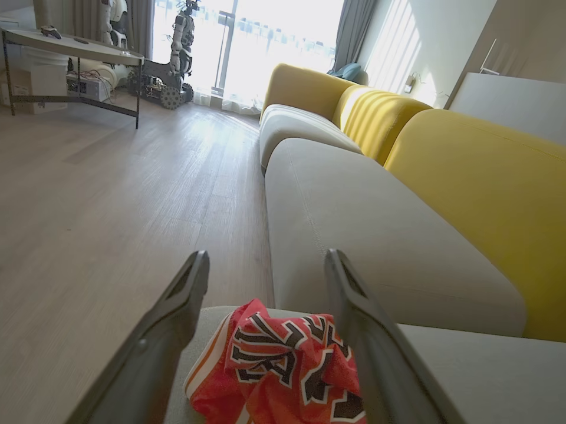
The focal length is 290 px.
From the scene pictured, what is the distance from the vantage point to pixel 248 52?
11.730 ft

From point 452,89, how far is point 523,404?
5.965 feet

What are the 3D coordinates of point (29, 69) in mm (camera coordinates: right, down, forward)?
(-1575, -890, 1687)

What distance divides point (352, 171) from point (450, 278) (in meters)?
0.623

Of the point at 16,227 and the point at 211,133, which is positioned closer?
the point at 16,227

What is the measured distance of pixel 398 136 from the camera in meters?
1.619

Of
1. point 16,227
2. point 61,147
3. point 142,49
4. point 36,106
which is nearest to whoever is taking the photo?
point 16,227

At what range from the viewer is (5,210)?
96.5cm

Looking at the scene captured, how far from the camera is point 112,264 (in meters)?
0.902

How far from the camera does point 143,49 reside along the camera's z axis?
3.162 meters

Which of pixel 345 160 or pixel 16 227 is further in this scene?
pixel 345 160

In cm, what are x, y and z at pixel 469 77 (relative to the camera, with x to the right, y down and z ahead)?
(102.7, -74.7, 168.3)

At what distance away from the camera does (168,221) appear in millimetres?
1203

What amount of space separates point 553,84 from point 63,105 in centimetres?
285.3

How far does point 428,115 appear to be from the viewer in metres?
1.464

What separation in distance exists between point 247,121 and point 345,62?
145.0 centimetres

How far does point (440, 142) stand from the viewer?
49.76 inches
